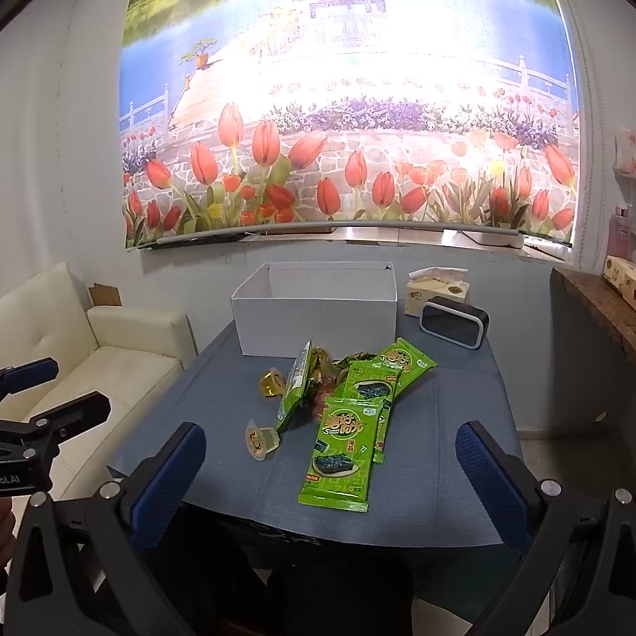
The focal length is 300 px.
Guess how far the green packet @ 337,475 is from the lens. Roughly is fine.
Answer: 32 centimeters.
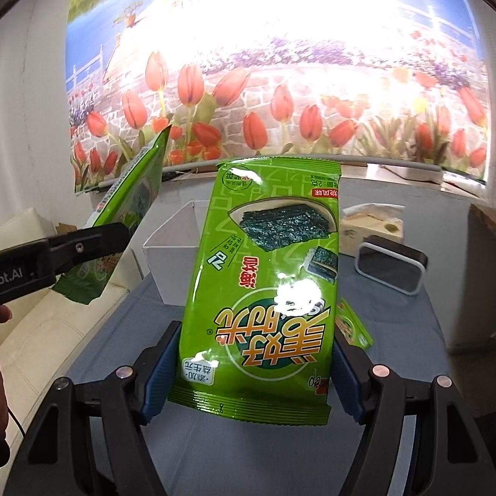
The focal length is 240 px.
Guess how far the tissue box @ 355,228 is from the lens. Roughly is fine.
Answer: 43 centimeters.
